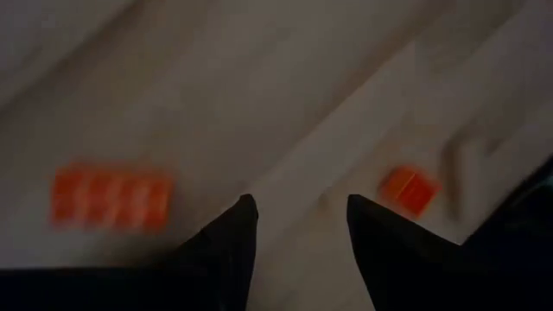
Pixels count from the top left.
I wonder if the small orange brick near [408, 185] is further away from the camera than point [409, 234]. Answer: yes
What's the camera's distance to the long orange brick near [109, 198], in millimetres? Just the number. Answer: 169
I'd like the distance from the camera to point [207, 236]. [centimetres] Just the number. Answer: 6.8
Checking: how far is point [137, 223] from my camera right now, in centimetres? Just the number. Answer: 17.9
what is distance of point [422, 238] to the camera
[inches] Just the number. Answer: 2.7
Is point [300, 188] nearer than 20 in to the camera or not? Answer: yes
